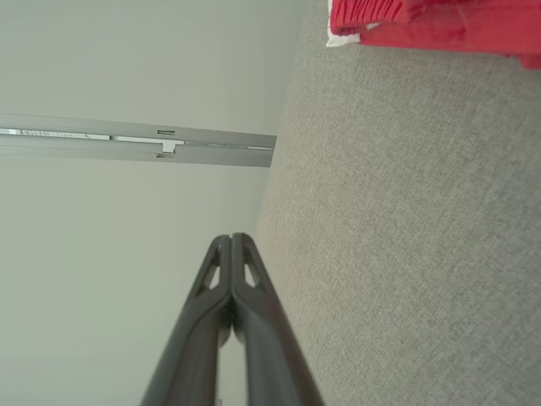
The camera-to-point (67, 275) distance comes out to 72.7cm.
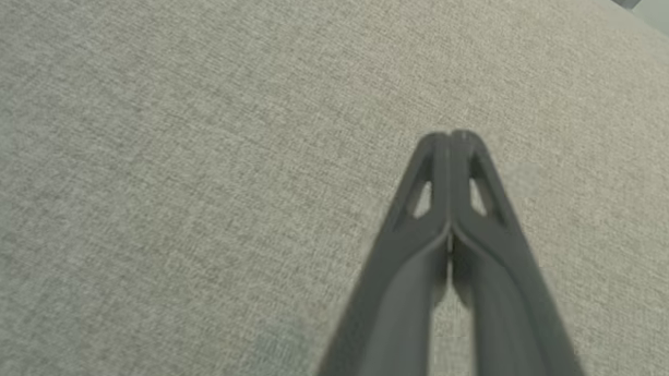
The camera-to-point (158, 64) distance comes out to 18.0cm.
